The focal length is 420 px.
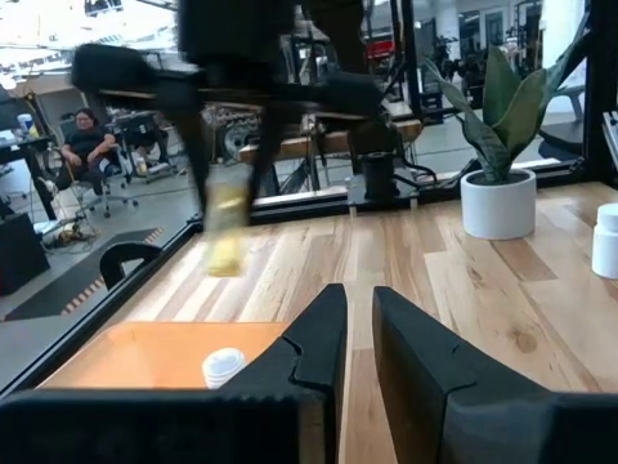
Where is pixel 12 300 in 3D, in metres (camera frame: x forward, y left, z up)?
(3.149, 2.202, -0.512)

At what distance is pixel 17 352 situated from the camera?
2.40 meters

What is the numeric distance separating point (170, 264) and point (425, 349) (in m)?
0.72

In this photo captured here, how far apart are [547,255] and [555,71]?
0.23m

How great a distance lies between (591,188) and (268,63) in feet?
2.13

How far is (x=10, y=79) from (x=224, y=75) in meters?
4.96

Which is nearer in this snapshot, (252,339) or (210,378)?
(210,378)

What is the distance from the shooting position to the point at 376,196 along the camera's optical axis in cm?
76.3

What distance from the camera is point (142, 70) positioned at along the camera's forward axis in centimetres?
25.6

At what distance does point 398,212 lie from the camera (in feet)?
2.47

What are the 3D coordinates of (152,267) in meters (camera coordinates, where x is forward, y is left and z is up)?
(0.713, 0.264, -0.060)

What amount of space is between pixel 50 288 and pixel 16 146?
4.762ft

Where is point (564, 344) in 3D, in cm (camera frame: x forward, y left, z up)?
(34.7, -22.0, -9.7)

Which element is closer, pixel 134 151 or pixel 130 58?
pixel 130 58

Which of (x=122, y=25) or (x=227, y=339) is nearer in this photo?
(x=227, y=339)

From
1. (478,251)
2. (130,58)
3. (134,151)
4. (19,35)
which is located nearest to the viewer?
(130,58)

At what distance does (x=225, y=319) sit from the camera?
1.697 feet

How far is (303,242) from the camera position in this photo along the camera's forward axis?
71.0 cm

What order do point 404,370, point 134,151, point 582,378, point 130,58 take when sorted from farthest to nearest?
1. point 134,151
2. point 582,378
3. point 130,58
4. point 404,370

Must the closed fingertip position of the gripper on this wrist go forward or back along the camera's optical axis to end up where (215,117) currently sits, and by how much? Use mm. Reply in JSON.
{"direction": "forward", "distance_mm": 170}

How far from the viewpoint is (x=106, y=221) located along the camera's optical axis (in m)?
4.79

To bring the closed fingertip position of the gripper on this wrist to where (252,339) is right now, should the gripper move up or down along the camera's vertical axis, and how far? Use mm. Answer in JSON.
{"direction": "down", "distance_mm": 72}

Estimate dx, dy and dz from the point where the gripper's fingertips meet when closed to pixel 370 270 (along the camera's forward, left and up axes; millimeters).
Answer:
(452, -69, -31)

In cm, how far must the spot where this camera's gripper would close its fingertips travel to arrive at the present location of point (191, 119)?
20.0

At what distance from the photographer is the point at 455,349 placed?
0.07 meters

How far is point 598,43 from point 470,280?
0.46m

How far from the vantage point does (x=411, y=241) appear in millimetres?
621
